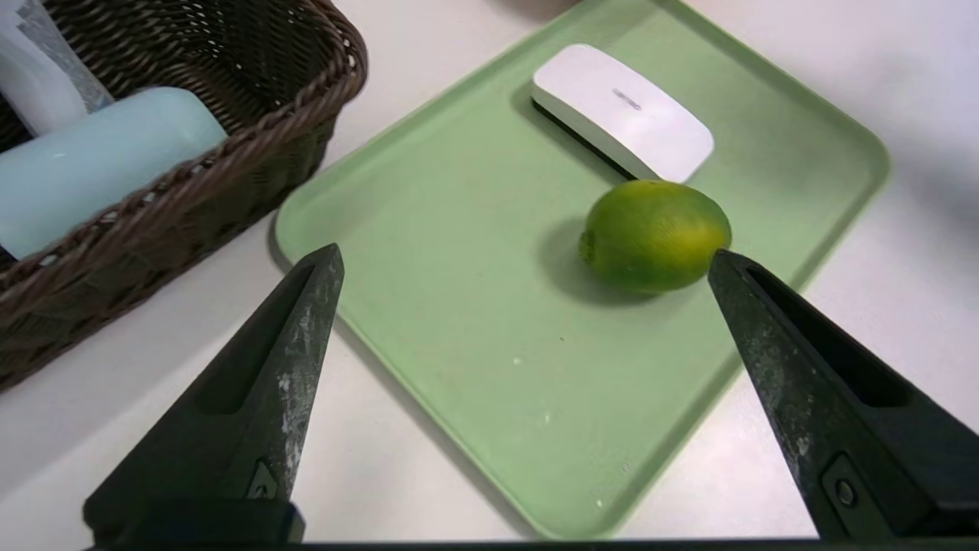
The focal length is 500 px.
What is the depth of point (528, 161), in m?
0.346
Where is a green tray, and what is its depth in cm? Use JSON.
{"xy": [569, 376], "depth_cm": 28.6}
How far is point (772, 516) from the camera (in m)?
0.264
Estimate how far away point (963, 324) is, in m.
0.322
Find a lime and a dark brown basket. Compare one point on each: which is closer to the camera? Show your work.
Lime: at (658, 228), depth ≈ 25.9 cm
Dark brown basket: at (266, 56), depth ≈ 30.9 cm
Depths: 25.9 < 30.9
Closer to the camera: lime
